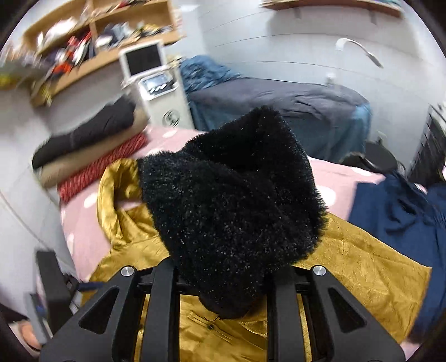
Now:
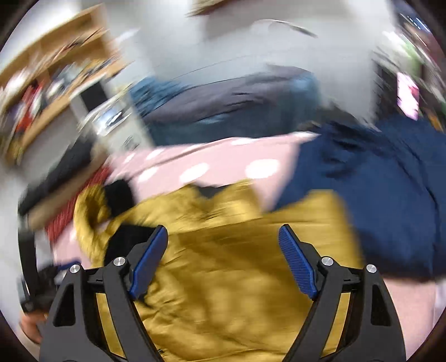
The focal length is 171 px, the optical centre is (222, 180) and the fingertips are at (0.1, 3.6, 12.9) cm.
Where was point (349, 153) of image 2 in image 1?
[406, 215]
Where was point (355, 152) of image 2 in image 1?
[410, 216]
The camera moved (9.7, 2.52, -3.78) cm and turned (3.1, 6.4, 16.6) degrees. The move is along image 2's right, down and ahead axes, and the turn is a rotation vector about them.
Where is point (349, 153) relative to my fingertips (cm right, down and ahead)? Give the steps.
Match in image 1: (406, 215)
Lens distortion: too large to triangulate
Estimated depth ≈ 23.7 cm
Right of the camera ≈ 22.2 cm
Down from the camera ≈ -4.8 cm
From the fingertips = (right, down, depth) − fingertips = (22.2, -4.8, 23.7) − (0.1, 3.6, 12.9) = (22.1, -8.4, 10.8) cm
Between the fingers? no
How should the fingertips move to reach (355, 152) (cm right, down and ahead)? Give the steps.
Match in image 1: (410, 216)
Lens distortion: too large to triangulate
Estimated depth ≈ 23.1 cm
Right of the camera ≈ 23.3 cm
Down from the camera ≈ -4.8 cm
From the fingertips = (right, down, depth) − fingertips = (23.3, -4.8, 23.1) − (0.1, 3.6, 12.9) = (23.2, -8.4, 10.2) cm
Between the fingers? no
